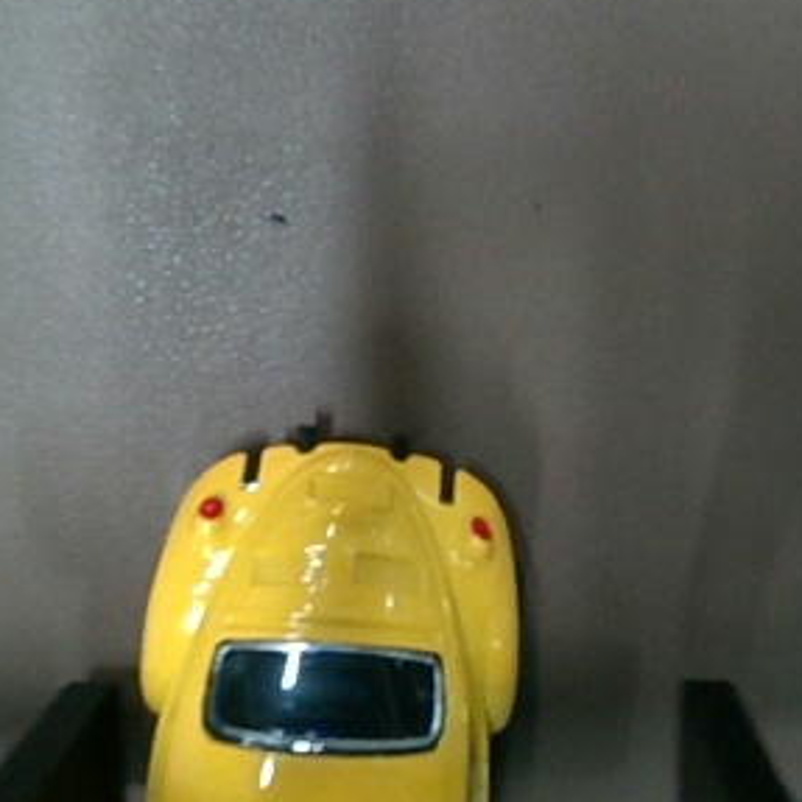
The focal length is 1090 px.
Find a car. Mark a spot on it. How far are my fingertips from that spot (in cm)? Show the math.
Where the fingertips would meet: at (401, 715), depth ≈ 16.4 cm
Car: at (325, 727), depth ≈ 11.6 cm
Ahead = object depth − fingertip depth = 11.6 − 16.4 = -4.8 cm
Right of the fingertips ≈ -0.5 cm
Down from the fingertips ≈ -1.7 cm
Distance = √(ahead² + right² + down²) = √((-4.8)² + (-0.5)² + (-1.7)²) = 5.1 cm
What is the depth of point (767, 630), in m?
0.145
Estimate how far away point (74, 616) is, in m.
0.141
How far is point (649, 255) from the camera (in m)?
0.134
